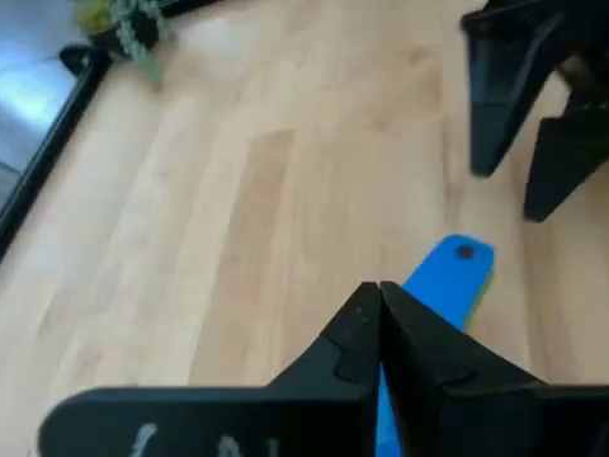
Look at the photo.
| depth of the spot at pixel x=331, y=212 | 0.33 metres. |
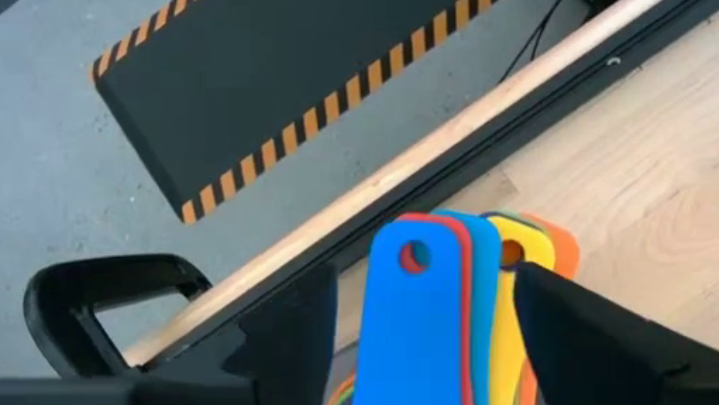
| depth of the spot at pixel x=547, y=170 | 0.22 metres. |
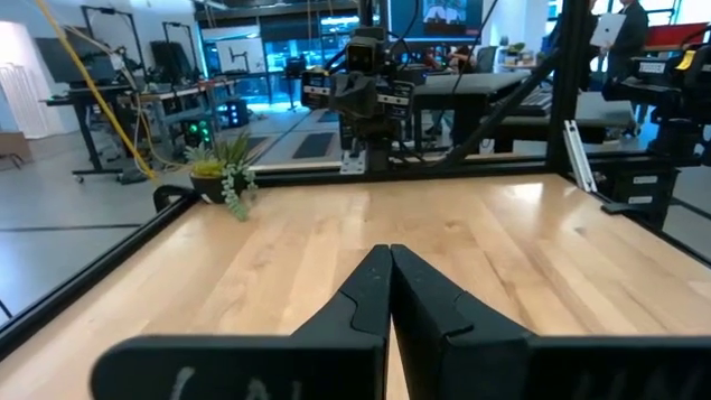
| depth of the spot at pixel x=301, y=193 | 0.72 metres. |
